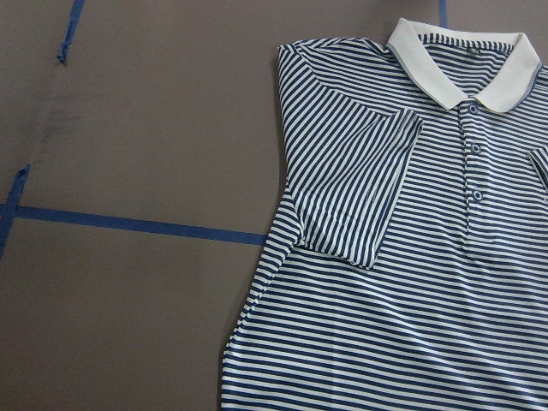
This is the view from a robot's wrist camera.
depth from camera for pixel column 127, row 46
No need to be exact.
15 inches

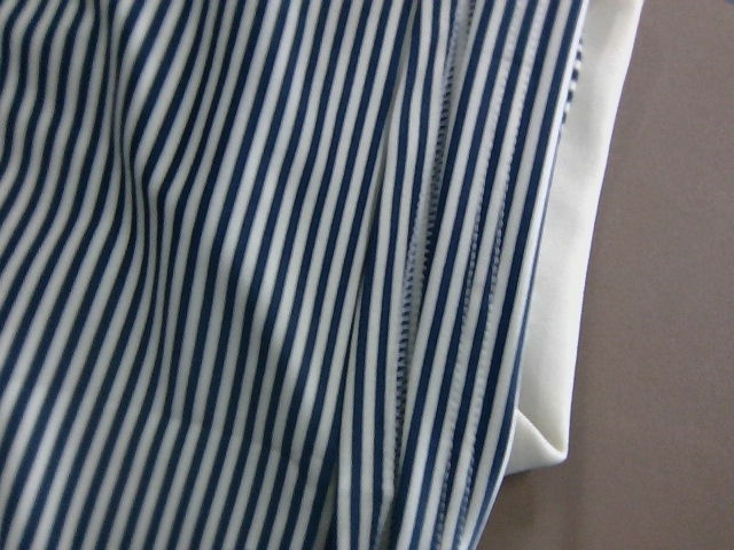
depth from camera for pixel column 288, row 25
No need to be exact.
6 inches

